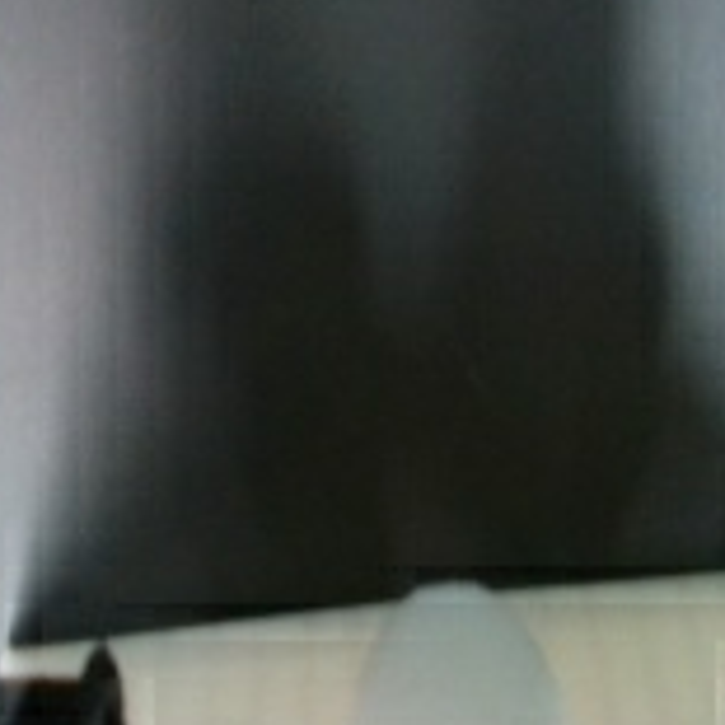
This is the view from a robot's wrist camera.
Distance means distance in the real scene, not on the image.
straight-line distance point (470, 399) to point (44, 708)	51 millimetres
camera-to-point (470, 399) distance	92 millimetres
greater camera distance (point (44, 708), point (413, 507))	point (413, 507)
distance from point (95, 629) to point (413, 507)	46 millimetres
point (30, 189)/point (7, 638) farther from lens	point (7, 638)
